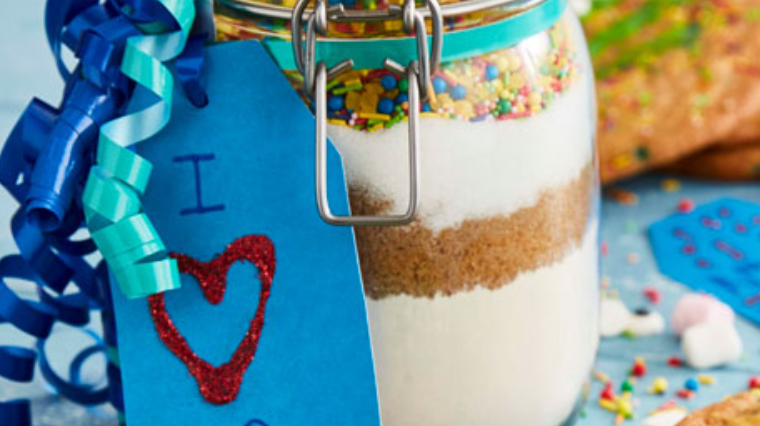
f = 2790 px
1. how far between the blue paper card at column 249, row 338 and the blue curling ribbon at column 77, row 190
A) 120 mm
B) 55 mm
B
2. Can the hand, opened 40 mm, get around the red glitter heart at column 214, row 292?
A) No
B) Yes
B
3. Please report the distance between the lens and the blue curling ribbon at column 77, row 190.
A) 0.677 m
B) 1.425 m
A
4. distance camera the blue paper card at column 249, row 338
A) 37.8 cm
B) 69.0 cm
B
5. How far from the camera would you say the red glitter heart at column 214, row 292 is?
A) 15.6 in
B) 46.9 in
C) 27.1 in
C
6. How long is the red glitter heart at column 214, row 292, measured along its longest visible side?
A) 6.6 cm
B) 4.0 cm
B
